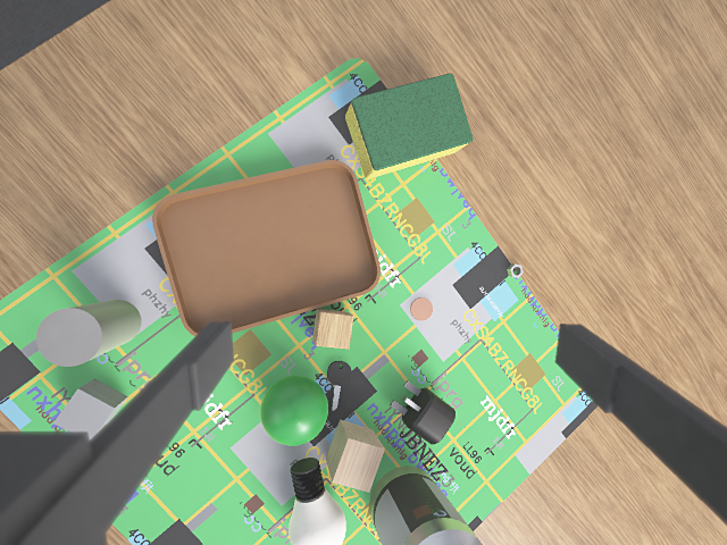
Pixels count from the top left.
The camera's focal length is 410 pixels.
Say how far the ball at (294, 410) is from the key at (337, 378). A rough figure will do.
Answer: 7 cm
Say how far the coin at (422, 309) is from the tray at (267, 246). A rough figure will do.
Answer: 16 cm
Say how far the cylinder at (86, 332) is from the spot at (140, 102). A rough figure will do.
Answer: 20 cm
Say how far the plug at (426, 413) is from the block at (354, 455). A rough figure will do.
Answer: 7 cm
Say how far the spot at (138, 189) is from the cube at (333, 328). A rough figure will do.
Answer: 20 cm
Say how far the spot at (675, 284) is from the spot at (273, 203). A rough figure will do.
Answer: 45 cm
